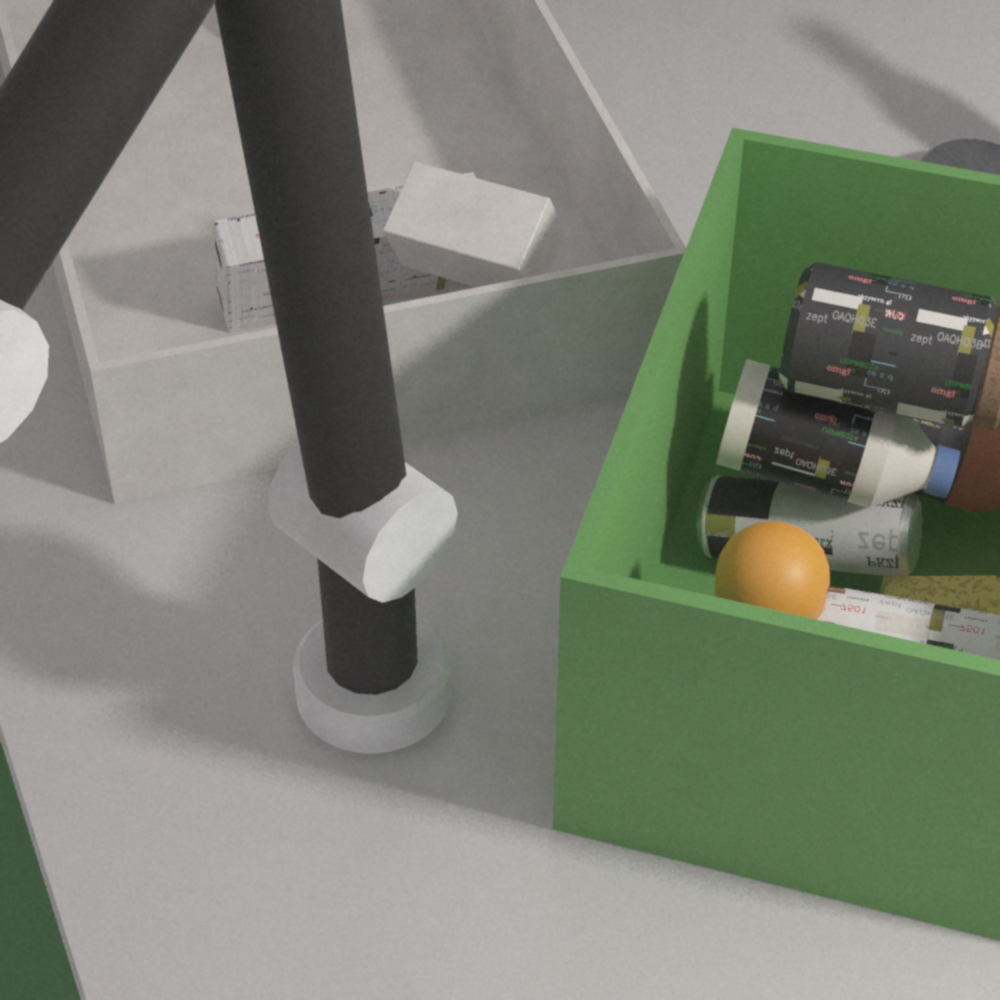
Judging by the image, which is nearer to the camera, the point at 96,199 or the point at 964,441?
the point at 964,441

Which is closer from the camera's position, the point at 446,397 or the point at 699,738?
the point at 699,738

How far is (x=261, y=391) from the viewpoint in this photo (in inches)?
56.18

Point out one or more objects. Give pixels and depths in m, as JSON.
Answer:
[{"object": "can", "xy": [825, 517], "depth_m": 1.350}, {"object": "bottle", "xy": [829, 444], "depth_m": 1.300}]

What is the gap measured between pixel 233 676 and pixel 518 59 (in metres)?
0.629

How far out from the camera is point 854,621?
4.122 ft

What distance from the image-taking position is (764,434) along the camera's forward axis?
1.305 meters

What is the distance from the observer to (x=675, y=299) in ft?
4.161

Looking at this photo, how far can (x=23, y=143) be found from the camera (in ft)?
2.925

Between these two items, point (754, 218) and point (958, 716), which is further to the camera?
point (754, 218)

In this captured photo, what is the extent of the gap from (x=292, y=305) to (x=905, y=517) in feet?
1.476

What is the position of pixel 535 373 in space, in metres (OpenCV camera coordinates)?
(0.024, -0.086, 1.491)

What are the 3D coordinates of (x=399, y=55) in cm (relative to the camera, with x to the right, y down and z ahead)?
(-8.3, -36.9, 181.4)

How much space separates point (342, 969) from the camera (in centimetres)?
121.1

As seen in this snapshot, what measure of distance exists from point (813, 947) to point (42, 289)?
0.761 metres

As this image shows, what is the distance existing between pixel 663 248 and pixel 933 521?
0.258 m

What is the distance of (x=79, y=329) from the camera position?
1.404 meters

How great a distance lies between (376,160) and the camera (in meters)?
1.715
